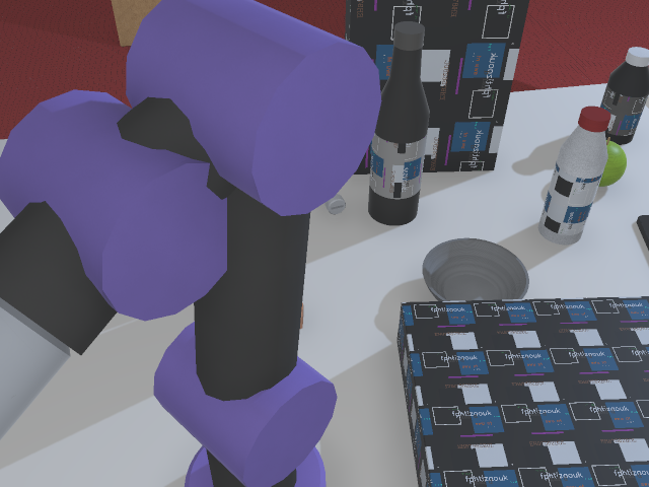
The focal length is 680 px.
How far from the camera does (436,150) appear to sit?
86.1 cm

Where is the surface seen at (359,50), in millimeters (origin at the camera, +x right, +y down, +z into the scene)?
(15, -84, 296)

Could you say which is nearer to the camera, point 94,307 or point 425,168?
point 94,307

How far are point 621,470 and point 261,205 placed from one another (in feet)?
1.190

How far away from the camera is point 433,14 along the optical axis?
741 millimetres

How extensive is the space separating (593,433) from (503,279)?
222 mm

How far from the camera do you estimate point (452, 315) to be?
0.623m

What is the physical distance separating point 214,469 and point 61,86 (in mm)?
2321

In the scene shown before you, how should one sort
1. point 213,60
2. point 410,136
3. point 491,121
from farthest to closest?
point 491,121 → point 410,136 → point 213,60

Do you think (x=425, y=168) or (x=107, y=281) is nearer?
(x=107, y=281)

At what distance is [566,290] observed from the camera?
72.5 cm

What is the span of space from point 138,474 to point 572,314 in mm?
406

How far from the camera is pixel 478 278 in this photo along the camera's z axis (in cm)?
73.3

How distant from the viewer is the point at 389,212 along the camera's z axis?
2.595 ft

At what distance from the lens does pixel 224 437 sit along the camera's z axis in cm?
41.1

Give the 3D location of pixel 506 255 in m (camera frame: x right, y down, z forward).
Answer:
(0.194, 0.012, 0.722)

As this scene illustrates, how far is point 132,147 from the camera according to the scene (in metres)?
0.304
